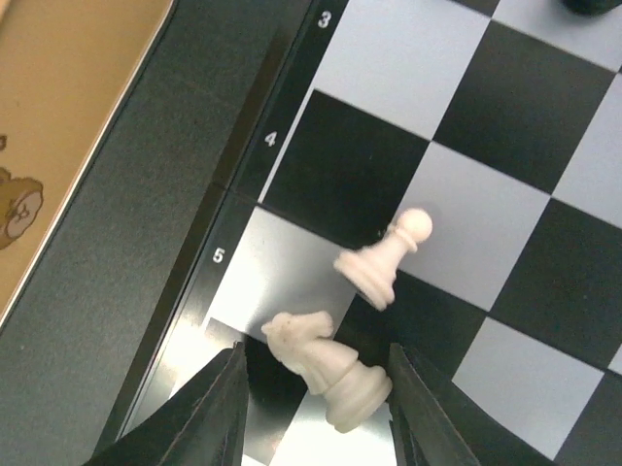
Find the depth of the spot at column 351, row 42.

92 millimeters.

How far does the spot at column 291, row 397 lie from the point of view of this shot?

101 millimeters.

i need the depth for the spot at column 118, row 181

116 millimeters.

Looking at this photo, what's the depth of the spot at column 589, row 197?

90 millimeters.

Please report the distance between the lens and the spot at column 238, row 36.

110 millimeters.

Is the separation between the spot at column 524, row 420 and the camera under 210 millimeters?

Yes.

